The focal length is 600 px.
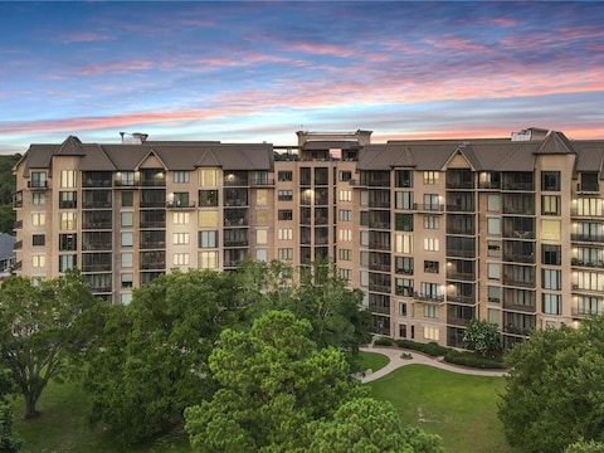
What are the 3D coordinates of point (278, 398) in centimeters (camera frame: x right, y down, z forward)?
(-110, 822, 2880)

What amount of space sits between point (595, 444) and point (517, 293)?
35.0 meters

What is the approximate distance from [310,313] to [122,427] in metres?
16.6

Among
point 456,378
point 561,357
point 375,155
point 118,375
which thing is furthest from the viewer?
point 375,155

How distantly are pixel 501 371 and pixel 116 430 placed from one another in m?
37.2

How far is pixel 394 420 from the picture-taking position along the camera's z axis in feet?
79.9

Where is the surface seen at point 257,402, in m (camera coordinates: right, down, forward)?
(-2.24, 8.84, 30.36)

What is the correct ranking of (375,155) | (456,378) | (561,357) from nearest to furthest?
(561,357) < (456,378) < (375,155)

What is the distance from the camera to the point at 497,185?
64956 millimetres

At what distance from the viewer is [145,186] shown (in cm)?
7430

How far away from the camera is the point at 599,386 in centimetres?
3486

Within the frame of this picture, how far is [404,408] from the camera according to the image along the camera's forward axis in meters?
52.0

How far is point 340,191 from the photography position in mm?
77470

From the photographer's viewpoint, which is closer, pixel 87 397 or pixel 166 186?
pixel 87 397

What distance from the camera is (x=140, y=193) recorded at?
2939 inches

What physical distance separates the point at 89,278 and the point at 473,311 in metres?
45.2

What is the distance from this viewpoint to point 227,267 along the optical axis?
76.0m

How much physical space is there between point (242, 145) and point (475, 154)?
29754 mm

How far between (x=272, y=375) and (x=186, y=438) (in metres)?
22.0

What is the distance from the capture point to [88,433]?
49157 millimetres

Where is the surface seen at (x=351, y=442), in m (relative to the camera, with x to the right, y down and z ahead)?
(1.96, 8.47, 23.46)

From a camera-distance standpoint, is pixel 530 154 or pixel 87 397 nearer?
pixel 87 397

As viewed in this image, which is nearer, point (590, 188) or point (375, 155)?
point (590, 188)
